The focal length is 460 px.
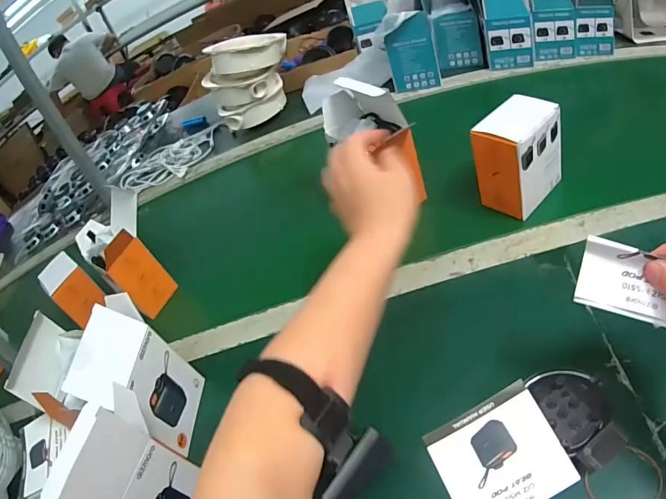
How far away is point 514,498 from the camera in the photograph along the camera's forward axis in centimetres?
29.7

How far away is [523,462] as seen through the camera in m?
0.31

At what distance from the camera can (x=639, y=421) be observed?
295 mm

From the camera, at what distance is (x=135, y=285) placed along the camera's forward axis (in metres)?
0.59

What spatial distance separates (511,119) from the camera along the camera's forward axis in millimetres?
464

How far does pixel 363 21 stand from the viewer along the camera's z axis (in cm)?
88.5

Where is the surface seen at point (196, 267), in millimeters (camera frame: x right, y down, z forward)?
(-262, 27, 849)

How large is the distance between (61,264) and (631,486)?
77.5 cm

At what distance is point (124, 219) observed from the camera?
587 millimetres

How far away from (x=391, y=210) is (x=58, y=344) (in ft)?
1.20

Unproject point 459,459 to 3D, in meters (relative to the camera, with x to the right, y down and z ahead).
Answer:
(0.101, 0.173, 0.336)

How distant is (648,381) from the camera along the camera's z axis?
31.7 cm

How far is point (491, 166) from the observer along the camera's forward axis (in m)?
0.48

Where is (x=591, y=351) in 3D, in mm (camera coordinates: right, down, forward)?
(233, 88, 359)

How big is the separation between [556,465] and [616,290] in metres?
0.15

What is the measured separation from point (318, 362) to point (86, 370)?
23.1 cm

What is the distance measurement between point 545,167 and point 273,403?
40.7cm
